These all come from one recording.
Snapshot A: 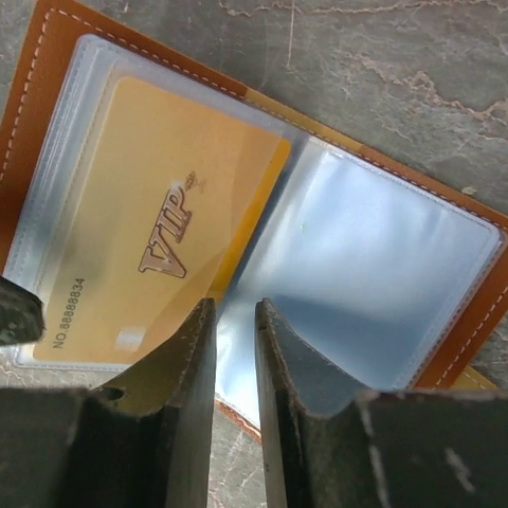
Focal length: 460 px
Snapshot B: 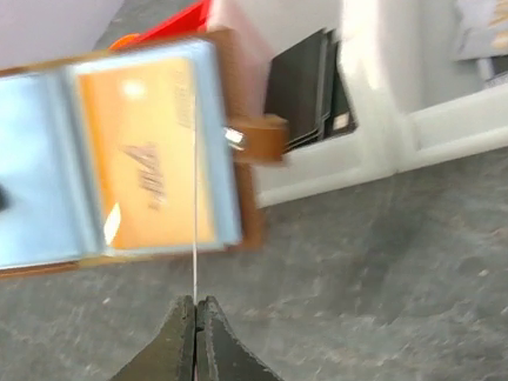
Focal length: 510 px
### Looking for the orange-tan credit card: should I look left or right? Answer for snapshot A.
left

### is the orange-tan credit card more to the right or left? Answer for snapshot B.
left

